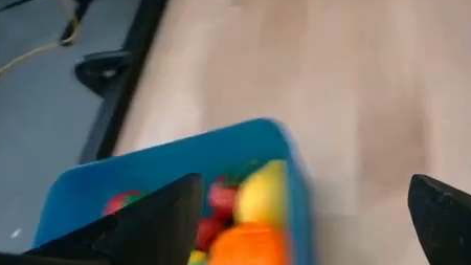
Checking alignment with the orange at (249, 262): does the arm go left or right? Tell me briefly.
Should be left.
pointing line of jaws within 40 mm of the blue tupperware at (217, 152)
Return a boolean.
false
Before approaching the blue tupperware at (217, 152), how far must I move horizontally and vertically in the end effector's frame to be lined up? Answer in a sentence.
It's 50 mm to the left and 34 mm down.
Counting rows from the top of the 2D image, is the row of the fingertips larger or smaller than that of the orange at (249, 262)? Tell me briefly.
The row number is smaller for the fingertips.
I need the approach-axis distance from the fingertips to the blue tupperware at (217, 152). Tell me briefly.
Something like 107 mm.
